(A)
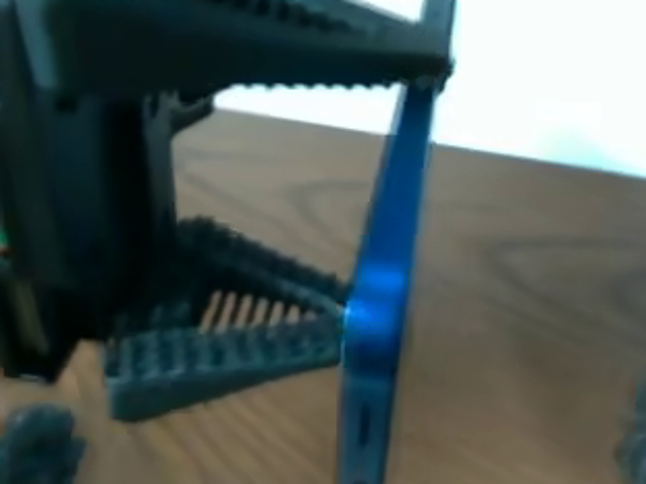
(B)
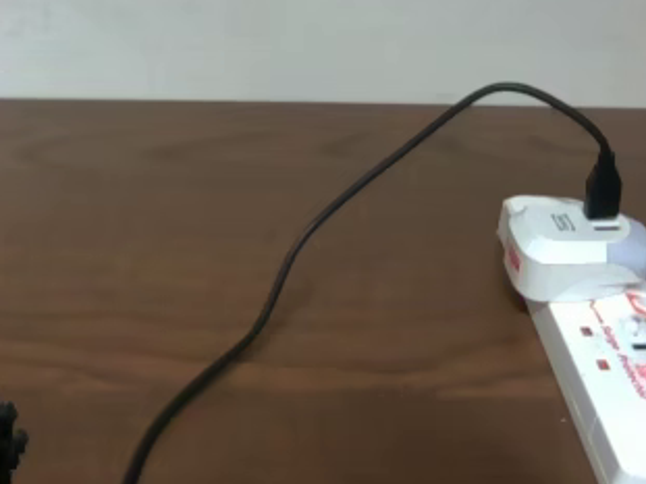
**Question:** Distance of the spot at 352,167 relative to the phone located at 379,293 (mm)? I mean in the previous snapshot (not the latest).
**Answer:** Just about 526 mm.

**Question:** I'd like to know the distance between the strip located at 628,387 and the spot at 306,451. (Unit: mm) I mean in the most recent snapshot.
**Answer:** Just about 143 mm.

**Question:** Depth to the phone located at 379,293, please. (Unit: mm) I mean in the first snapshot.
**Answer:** I'd estimate 87 mm.

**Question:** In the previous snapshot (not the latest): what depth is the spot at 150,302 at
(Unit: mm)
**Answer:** Close to 189 mm.

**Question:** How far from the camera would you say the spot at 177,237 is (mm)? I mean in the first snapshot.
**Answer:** Looks like 208 mm.

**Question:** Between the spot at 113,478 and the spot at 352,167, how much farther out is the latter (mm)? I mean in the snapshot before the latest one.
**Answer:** About 164 mm further away.

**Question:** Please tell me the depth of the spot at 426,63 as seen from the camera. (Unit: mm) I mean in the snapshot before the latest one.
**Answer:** Close to 125 mm.

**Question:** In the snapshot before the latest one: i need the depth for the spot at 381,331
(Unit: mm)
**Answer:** That's 86 mm.

